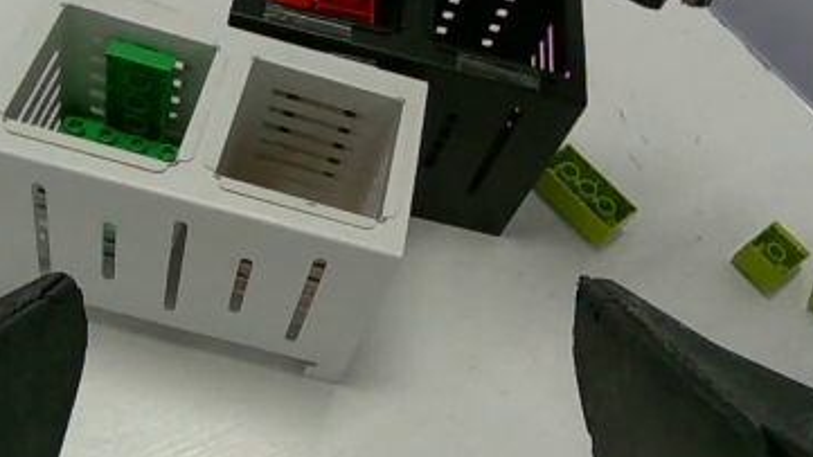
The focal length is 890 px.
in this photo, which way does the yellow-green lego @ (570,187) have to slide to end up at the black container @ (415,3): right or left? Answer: left
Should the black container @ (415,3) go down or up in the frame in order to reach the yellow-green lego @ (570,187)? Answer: down
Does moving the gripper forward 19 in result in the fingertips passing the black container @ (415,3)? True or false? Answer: true
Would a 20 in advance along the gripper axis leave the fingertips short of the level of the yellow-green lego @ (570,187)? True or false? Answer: false
